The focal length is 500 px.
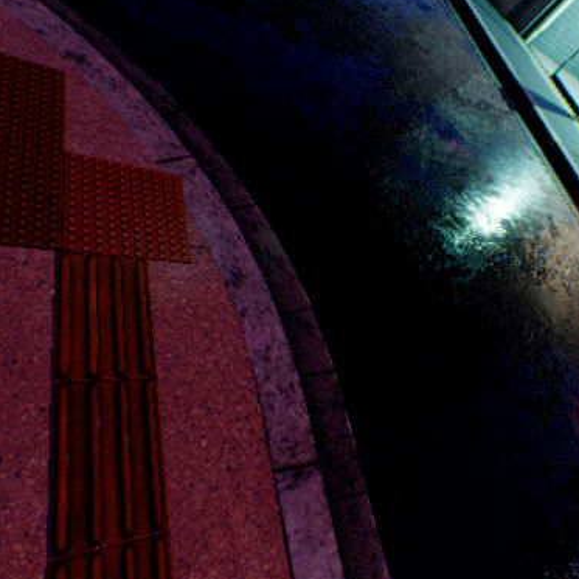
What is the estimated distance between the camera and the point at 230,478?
1.93 metres

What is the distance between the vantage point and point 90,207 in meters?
2.17

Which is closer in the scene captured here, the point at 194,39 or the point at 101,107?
the point at 101,107

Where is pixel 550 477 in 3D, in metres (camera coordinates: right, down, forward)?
(1.72, 1.22, 3.19)

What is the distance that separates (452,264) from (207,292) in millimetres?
2303

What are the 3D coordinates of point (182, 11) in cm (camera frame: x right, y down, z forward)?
(-77, -205, 359)

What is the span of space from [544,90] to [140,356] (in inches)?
350

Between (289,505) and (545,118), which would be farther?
(545,118)

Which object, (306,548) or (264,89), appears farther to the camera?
(264,89)

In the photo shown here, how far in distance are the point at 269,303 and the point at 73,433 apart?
951 mm

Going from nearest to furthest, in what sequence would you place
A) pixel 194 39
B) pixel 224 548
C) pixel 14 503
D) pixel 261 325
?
pixel 14 503 → pixel 224 548 → pixel 261 325 → pixel 194 39

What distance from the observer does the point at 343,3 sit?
5412 mm

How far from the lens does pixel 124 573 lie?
1653mm

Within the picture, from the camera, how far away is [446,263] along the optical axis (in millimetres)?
3810

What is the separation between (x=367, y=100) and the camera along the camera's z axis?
449 centimetres

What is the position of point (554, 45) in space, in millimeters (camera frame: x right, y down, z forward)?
(5981, -5500, 9844)

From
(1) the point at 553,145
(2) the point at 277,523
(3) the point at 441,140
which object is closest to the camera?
(2) the point at 277,523

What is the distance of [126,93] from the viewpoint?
8.50ft

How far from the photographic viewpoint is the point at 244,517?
190cm

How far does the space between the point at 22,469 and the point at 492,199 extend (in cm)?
461

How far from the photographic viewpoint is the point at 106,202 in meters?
2.22

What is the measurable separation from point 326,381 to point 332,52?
3.43 metres

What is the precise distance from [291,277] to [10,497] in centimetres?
160
